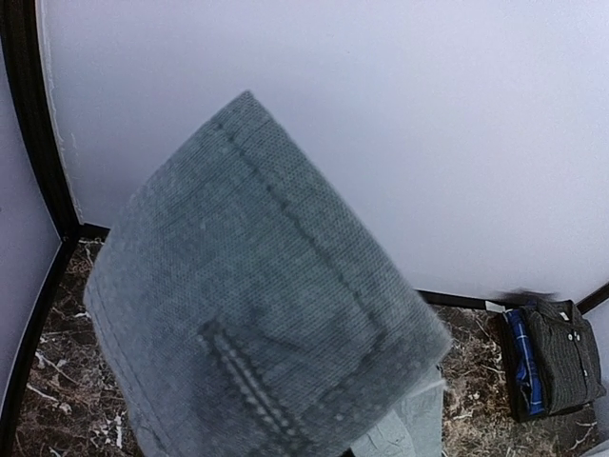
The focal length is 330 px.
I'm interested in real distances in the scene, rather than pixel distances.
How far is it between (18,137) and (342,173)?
1.289 ft

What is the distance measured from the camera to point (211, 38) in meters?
0.251

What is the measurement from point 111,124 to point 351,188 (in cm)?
29.3

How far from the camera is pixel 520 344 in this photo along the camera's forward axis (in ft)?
1.530

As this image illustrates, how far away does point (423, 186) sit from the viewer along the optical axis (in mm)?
377

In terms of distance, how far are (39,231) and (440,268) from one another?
62.5 centimetres

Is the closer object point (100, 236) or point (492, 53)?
point (492, 53)

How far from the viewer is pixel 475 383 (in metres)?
0.453

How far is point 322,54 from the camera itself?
0.863ft

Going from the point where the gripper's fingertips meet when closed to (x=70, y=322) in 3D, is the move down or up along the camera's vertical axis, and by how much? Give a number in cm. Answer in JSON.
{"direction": "down", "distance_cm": 6.5}

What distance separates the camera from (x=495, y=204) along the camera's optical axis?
0.394 metres

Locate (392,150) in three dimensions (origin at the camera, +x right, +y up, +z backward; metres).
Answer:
(0.106, 0.086, -0.341)

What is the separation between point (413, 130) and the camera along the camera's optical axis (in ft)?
1.049

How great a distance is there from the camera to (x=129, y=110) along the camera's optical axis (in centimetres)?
30.6

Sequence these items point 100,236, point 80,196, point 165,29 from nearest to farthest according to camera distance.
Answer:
point 165,29 → point 80,196 → point 100,236

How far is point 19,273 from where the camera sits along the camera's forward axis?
31.7 centimetres

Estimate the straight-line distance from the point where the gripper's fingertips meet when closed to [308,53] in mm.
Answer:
271

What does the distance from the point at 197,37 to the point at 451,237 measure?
0.420 meters

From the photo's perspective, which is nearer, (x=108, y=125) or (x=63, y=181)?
(x=108, y=125)

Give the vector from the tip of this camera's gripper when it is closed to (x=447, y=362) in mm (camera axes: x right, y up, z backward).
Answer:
(246, -163, -373)

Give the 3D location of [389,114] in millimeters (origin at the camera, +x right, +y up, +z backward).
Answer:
(95, 116, -307)

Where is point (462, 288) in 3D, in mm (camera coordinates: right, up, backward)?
(319, -113, -563)

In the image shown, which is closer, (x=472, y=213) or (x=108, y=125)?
(x=108, y=125)

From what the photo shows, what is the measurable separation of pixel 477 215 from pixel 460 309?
0.720 feet

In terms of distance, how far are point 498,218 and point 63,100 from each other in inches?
23.22

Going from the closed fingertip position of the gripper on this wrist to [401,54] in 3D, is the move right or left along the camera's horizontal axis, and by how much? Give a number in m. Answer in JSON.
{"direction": "right", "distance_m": 0.093}

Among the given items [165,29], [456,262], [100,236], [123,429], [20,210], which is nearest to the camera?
[165,29]
